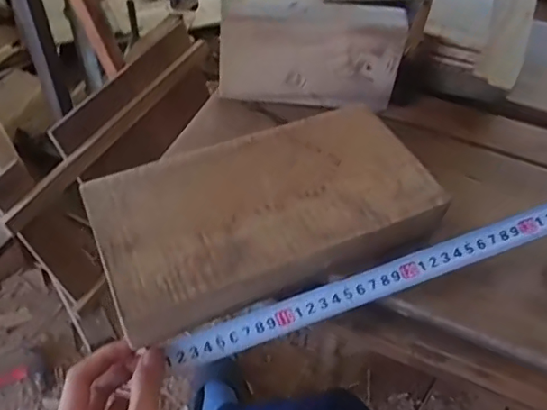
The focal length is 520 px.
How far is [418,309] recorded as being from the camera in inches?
15.69

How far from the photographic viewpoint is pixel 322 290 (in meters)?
0.384

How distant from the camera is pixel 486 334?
0.388 meters

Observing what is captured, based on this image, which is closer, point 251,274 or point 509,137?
point 251,274

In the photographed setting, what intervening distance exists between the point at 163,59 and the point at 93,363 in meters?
1.060

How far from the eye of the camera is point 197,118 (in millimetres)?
529

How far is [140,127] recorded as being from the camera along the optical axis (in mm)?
1554

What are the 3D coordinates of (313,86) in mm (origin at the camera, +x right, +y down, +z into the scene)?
(38, -117, 527)

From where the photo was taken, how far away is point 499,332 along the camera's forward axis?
1.274ft

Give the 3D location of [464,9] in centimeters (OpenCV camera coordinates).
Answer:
(24.9, -25.6, 71.0)

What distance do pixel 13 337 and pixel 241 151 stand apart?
1.172 meters

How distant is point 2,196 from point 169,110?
0.634 meters

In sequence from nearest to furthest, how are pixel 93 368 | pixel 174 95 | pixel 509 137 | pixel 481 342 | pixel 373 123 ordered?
pixel 93 368, pixel 481 342, pixel 373 123, pixel 509 137, pixel 174 95

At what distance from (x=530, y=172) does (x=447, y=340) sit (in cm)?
20.7

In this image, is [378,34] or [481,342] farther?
[378,34]

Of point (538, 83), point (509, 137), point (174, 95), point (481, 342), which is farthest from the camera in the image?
point (174, 95)

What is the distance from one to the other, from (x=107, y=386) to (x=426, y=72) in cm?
42.3

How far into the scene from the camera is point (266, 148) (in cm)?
43.5

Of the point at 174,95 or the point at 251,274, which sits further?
the point at 174,95

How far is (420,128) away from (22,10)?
115.8cm

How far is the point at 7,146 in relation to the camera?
1.587 meters

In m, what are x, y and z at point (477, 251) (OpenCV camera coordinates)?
(0.152, 0.036, 0.400)

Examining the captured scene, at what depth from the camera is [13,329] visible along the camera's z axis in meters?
1.328
